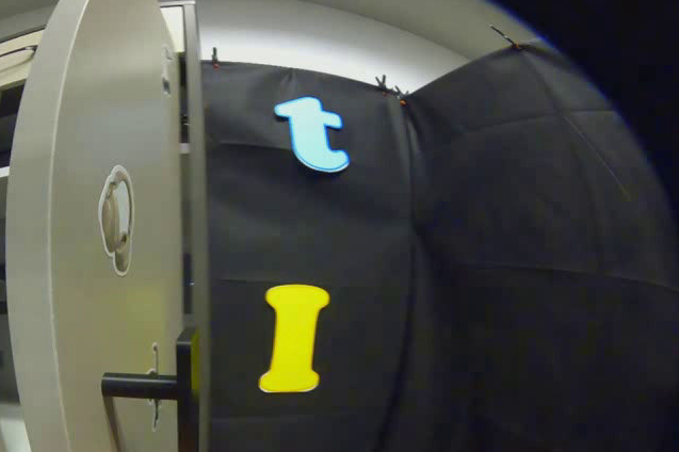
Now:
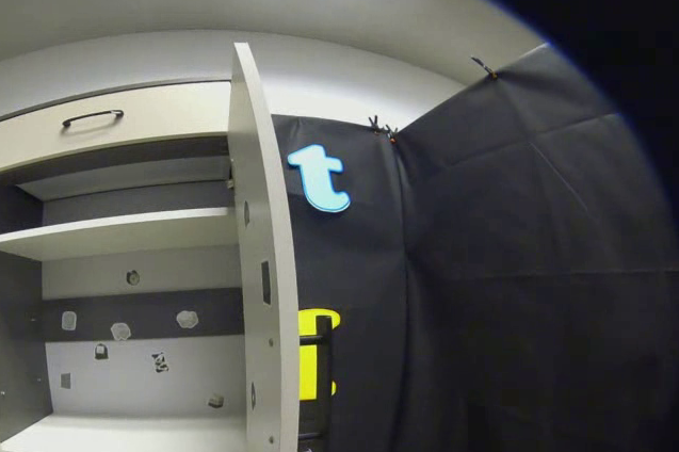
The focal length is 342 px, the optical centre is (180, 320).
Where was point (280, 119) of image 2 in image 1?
[270, 67]
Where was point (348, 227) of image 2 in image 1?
[345, 191]
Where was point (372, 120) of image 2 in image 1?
[379, 80]
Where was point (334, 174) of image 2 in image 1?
[330, 130]
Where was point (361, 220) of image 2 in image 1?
[362, 184]
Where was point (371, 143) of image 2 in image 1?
[377, 102]
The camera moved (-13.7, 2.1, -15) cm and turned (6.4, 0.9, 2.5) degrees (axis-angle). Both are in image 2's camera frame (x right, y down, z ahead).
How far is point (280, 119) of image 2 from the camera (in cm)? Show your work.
Match in image 1: (270, 67)
Lens distortion: too large to triangulate
Depth by eye: about 107.8 cm
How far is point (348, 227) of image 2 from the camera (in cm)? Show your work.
Match in image 1: (345, 191)
Lens distortion: too large to triangulate
Depth by eye: about 107.0 cm
